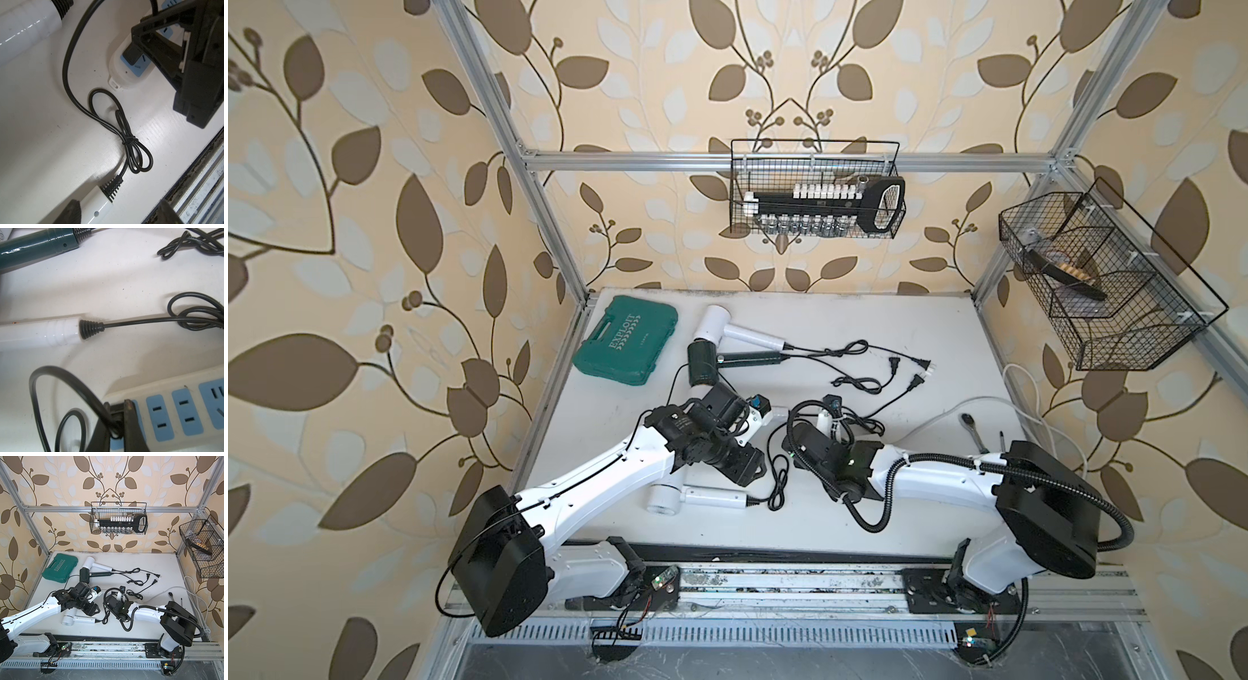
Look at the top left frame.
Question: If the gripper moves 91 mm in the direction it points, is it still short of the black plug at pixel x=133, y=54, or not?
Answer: yes

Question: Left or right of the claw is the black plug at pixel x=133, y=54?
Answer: I'd say right.

